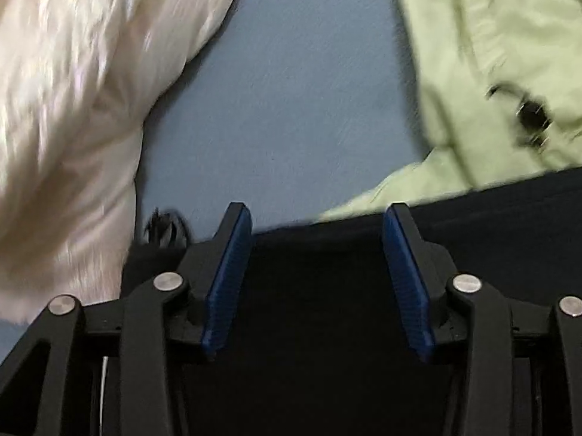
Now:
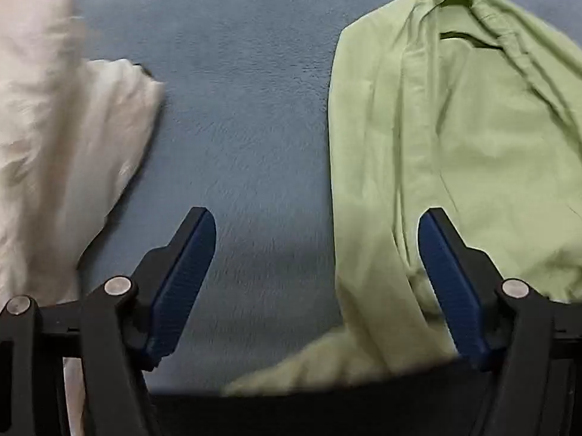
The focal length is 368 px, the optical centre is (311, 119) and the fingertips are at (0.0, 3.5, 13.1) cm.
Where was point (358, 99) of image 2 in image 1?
out of view
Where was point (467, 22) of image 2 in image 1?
out of view
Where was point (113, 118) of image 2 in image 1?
out of view
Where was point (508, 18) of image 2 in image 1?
out of view
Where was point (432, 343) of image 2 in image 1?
[517, 162]
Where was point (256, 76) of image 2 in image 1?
out of view
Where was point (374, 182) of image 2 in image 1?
[442, 35]
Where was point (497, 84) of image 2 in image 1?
out of view
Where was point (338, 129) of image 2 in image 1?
out of view
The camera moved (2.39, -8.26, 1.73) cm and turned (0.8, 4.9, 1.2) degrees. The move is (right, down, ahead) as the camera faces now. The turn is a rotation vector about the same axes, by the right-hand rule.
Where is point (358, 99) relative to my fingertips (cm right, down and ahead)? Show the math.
Same point in image 1: out of view, so can't triangulate
Depth ≈ 19.8 cm
Right of the camera = (x - centre x) * depth / focal length = (358 - 311) * 19.8 / 368 = 2.5 cm
Down from the camera = (y - centre y) * depth / focal length = (99 - 119) * 19.8 / 368 = -1.1 cm
Offset = (right, down, depth) - fingertips = (2.5, -1.1, 19.8) - (0.0, 3.5, 13.1) = (2.5, -4.6, 6.7) cm
Between the fingers? no
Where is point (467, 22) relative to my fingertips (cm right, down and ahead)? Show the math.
Same point in image 1: out of view, so can't triangulate
Depth ≈ 24.3 cm
Right of the camera ≈ 11.3 cm
Down from the camera ≈ -7.1 cm
Offset = (right, down, depth) - fingertips = (11.3, -7.1, 24.3) - (0.0, 3.5, 13.1) = (11.3, -10.6, 11.2) cm
Between the fingers? no
